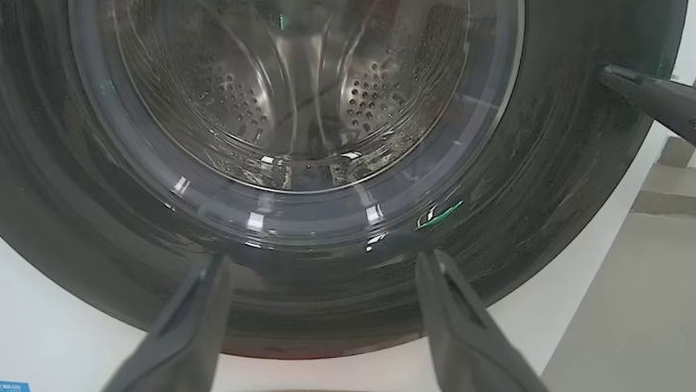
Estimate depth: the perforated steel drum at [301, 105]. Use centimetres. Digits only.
38.6
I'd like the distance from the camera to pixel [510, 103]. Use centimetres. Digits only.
35.2
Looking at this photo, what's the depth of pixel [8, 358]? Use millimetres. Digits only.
422
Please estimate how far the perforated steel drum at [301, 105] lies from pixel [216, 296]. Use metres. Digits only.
0.306
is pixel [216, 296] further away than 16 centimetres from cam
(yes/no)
no
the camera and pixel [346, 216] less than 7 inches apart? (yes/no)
no
